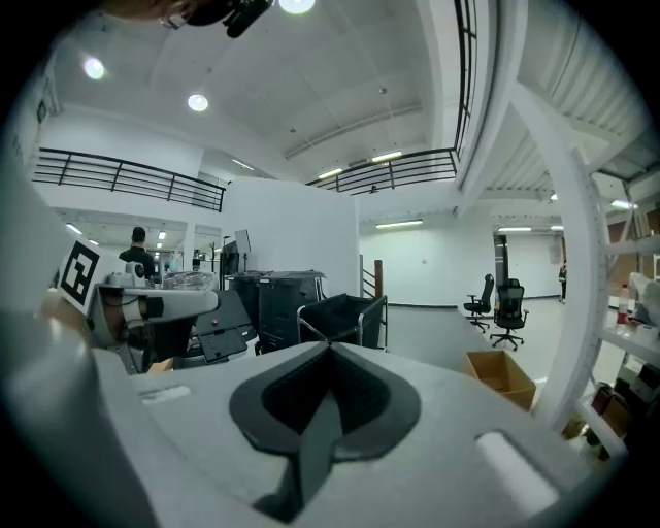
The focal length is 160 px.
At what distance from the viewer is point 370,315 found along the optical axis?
1065 millimetres

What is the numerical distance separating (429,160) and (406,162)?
53.2cm

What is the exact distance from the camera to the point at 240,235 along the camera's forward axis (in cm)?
236.7

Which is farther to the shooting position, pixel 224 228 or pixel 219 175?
pixel 219 175

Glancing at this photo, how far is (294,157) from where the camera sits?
5734mm

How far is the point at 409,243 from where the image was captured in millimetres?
4070

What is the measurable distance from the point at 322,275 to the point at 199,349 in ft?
4.049

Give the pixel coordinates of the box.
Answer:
(503, 378)

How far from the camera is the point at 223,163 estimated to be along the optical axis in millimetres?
4442

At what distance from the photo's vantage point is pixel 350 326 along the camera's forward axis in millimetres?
956

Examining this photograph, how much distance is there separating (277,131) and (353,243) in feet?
18.702

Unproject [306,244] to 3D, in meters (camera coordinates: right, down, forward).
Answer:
(-0.341, -0.285, 2.135)

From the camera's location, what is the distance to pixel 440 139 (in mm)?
3378

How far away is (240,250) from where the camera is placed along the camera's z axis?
247.0 centimetres

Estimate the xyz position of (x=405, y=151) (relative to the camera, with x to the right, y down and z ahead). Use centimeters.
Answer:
(291.9, -449.2, 496.3)

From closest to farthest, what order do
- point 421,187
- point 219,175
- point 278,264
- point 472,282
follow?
point 278,264 < point 421,187 < point 472,282 < point 219,175

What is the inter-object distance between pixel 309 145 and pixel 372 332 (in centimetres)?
674.9

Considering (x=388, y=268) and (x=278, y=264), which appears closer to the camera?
(x=278, y=264)
